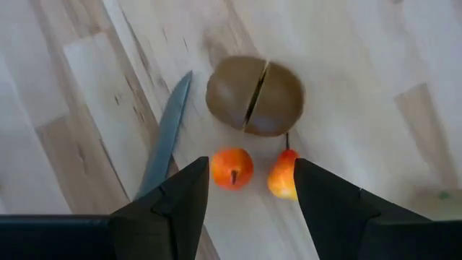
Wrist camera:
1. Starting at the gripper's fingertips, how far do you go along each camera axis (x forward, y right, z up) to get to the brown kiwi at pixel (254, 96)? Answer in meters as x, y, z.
(0.033, 0.003, 0.041)
